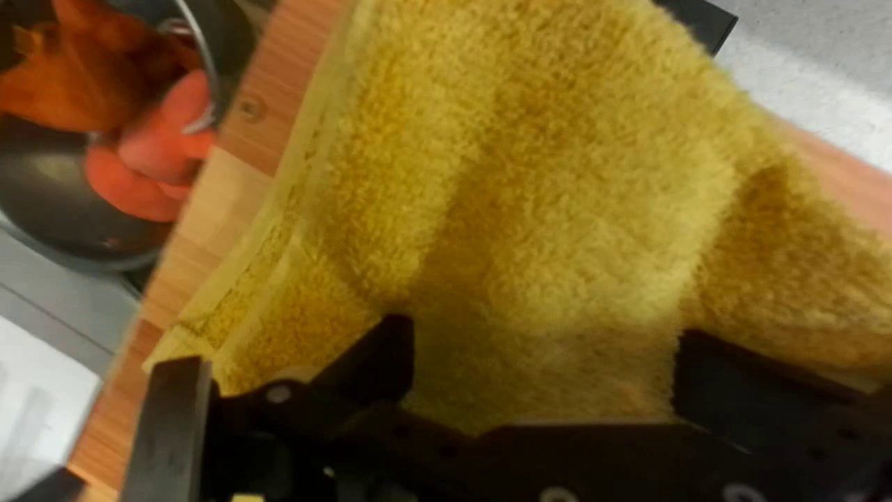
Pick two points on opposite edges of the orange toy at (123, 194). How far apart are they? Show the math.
Physical span: about 1.8 cm
Edges: (114, 207), (139, 174)
Apparent span = sqrt((139 - 114)^2 + (207 - 174)^2) = 41 px
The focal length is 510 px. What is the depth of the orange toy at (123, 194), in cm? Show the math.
Depth = focal length * physical span / apparent span = 510 * 1.8 / 41 = 22.4 cm
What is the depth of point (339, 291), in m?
0.140
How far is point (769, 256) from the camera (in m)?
0.118
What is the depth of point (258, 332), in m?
0.141
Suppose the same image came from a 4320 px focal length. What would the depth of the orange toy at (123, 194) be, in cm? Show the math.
Depth = focal length * physical span / apparent span = 4320 * 1.8 / 41 = 189.7 cm
